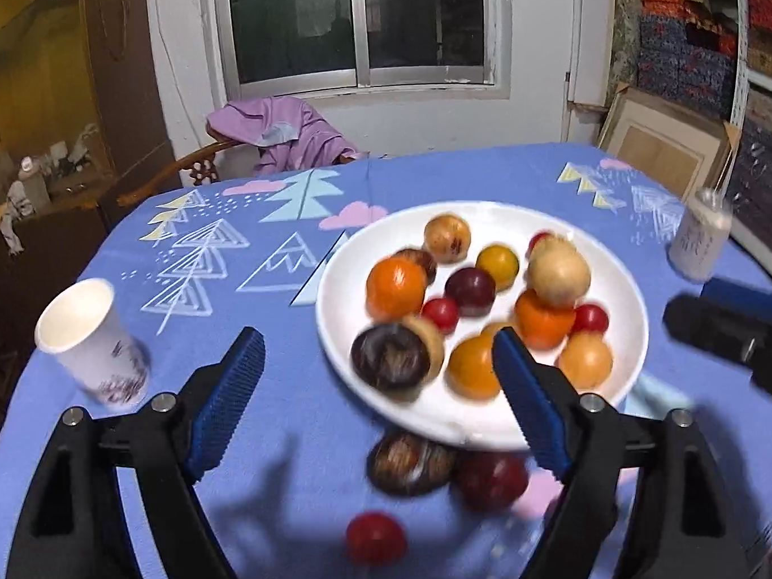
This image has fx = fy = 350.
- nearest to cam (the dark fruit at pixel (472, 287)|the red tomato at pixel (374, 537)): The red tomato.
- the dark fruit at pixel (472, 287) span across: 3 cm.
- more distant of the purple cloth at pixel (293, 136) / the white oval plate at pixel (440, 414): The purple cloth.
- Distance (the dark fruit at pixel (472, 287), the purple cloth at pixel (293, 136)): 84 cm.
